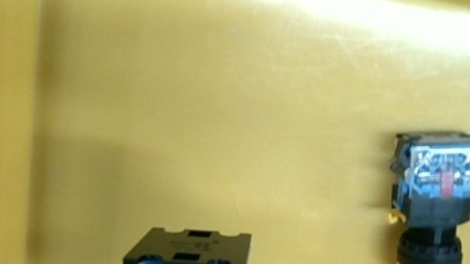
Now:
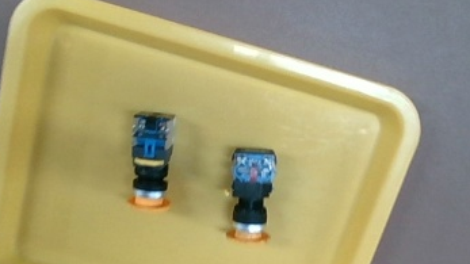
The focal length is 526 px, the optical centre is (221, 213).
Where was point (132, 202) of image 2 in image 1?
hidden
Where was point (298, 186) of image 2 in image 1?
out of view
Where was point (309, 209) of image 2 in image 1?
out of view
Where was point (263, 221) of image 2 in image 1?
out of view
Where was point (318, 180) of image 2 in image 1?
out of view
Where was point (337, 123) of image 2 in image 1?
out of view
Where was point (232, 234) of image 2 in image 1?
out of view
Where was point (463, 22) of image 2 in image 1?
out of view
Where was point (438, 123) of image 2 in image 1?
out of view
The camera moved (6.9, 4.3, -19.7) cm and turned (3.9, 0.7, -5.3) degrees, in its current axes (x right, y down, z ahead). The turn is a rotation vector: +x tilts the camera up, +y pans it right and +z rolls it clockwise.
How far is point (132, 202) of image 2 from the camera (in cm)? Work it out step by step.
Match in image 1: hidden, so can't triangulate
Depth by eye ≈ 43.6 cm
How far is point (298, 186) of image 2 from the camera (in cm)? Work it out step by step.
Match in image 1: out of view, so can't triangulate
Depth by eye ≈ 45.1 cm
